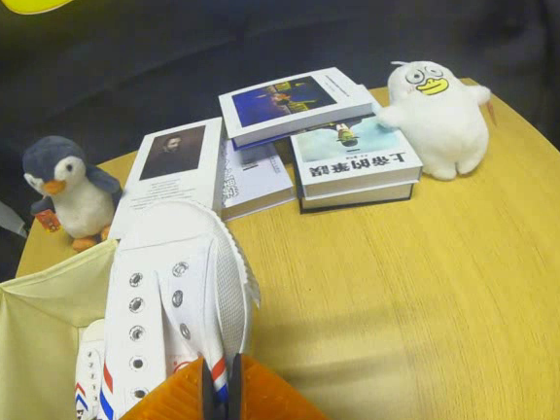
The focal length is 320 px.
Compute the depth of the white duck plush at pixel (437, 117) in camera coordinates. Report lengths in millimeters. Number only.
396
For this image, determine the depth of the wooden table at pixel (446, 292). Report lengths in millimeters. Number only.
349
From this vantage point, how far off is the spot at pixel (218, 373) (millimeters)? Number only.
119
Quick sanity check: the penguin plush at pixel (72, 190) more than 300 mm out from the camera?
yep
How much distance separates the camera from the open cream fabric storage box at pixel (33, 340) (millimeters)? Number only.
276
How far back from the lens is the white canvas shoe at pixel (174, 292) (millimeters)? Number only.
143
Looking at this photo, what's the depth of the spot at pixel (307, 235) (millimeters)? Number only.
443
